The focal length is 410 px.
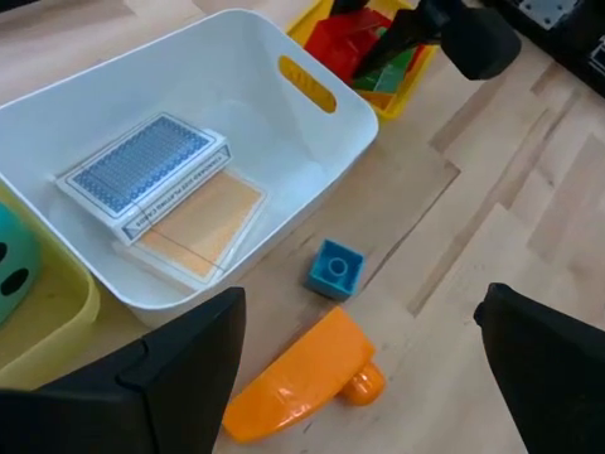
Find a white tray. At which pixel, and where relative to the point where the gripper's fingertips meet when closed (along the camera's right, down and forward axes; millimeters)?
(335, 120), offset (8, -98, 188)

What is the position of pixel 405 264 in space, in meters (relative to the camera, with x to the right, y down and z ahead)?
(0.082, 0.030, 0.321)

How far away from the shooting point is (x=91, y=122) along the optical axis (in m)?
0.261

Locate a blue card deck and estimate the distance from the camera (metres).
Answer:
[146, 170], 0.260 metres

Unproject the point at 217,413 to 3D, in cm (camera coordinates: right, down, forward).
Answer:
(-1.8, 4.0, 8.7)

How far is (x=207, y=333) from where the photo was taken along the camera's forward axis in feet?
0.265

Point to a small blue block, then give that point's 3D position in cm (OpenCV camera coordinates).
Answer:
(335, 267), at (2.4, 2.9, 28.7)

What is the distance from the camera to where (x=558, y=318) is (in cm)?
7.9

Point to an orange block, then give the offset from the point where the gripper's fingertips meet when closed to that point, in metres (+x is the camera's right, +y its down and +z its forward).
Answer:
(296,387), offset (-0.020, 0.071, 0.122)

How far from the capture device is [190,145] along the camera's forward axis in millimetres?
271

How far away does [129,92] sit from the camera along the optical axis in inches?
10.59

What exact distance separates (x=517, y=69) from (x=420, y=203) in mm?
269

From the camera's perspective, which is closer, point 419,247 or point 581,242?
point 419,247

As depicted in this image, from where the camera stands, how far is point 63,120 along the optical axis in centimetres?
24.4

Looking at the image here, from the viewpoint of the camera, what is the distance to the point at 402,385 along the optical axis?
0.276 meters

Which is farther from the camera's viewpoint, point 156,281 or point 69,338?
point 156,281

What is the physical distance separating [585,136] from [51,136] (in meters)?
0.525

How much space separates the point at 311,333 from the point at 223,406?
0.159 metres

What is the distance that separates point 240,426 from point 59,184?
0.181 meters

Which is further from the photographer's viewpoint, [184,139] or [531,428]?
[184,139]

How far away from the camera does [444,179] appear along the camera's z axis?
37.2cm

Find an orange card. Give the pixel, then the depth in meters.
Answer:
[208,230], 0.270 meters
